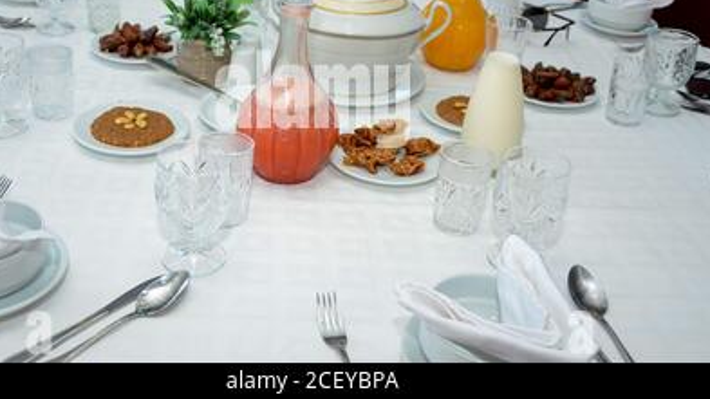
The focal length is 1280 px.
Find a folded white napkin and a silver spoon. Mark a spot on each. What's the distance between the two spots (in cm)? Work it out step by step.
Folded white napkin: pixel (519, 315), depth ≈ 130.8 cm
Silver spoon: pixel (143, 309), depth ≈ 133.3 cm
Gap across the image ≈ 38.7 cm
Depth gap = 133.3 - 130.8 = 2.5 cm
Straight-line distance = sqrt(gap across the image^2 + depth gap^2) = sqrt(38.7^2 + 2.5^2) = 38.8 cm
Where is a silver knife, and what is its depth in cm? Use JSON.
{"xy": [82, 325], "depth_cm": 130.7}
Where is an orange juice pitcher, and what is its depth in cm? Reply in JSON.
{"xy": [457, 2], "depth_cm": 189.4}
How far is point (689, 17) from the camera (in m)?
2.493
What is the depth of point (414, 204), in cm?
156.2
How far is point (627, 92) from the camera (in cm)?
181.4
